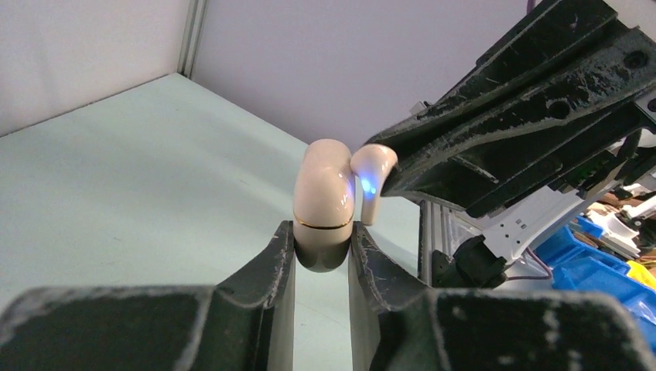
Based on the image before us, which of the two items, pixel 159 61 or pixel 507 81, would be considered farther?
pixel 159 61

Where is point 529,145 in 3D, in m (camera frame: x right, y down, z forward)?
(0.093, -0.019, 0.155)

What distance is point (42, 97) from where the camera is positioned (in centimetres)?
52.4

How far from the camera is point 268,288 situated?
0.08 meters

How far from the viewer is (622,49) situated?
0.428 ft

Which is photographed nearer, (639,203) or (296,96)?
(296,96)

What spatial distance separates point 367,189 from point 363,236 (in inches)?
0.66

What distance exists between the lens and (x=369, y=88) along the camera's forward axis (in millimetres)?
799

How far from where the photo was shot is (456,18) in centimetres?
68.3

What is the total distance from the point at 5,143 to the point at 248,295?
0.61m

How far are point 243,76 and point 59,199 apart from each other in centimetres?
52.7

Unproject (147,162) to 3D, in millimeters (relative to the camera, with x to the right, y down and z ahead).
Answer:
(-315, -40, 569)

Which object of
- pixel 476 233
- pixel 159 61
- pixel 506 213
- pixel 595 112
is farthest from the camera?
pixel 476 233

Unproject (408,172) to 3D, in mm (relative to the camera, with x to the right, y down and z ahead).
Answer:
(30, -5, 127)

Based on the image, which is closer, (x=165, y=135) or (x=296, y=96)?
(x=165, y=135)

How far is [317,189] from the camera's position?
4.53 inches

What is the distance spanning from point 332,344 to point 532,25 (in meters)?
0.45

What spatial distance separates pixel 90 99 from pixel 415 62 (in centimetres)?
66.2

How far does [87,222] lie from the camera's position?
0.45 metres

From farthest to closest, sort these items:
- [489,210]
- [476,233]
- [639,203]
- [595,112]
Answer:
1. [639,203]
2. [476,233]
3. [489,210]
4. [595,112]

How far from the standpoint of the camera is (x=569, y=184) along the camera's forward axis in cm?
26.3

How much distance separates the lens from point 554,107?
13.5 cm

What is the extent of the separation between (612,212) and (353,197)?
1.59 meters
